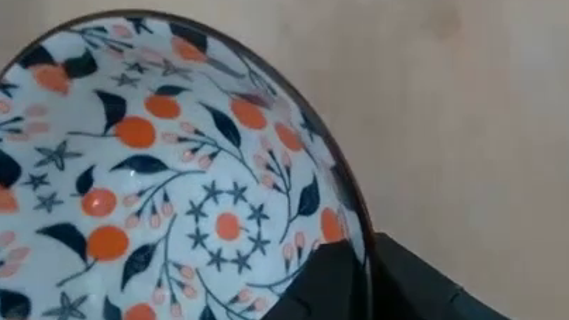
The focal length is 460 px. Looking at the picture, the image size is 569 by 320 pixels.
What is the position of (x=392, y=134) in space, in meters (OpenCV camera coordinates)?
(0.041, -0.010, 0.171)

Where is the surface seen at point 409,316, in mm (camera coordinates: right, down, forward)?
(19, 24, 68)

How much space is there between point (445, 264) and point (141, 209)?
0.101m

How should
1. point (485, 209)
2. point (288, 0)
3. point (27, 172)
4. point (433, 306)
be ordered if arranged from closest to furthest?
point (433, 306) < point (27, 172) < point (485, 209) < point (288, 0)

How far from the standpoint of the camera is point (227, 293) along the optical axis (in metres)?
0.133

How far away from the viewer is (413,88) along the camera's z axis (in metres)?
0.175

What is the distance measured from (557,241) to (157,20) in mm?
140

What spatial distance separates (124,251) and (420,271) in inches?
3.70

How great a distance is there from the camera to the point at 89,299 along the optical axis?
0.137 metres

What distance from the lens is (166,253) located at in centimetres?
13.9

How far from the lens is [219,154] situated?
13.0 centimetres

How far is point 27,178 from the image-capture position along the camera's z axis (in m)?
0.135

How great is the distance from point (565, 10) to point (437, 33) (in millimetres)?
49

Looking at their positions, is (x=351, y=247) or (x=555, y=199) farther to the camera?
(x=555, y=199)

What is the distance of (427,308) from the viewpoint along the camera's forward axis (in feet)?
0.218

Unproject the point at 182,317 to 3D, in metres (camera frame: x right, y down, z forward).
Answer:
(-0.030, 0.046, 0.134)

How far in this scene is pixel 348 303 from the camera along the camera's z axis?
0.070m

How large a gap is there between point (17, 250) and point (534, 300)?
16.0cm

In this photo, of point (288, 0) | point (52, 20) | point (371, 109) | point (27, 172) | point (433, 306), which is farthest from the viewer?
point (52, 20)

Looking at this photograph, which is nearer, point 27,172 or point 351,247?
point 351,247

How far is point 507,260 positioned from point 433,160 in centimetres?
4.3

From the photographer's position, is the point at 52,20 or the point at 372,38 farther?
the point at 52,20

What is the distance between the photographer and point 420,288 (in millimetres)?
74
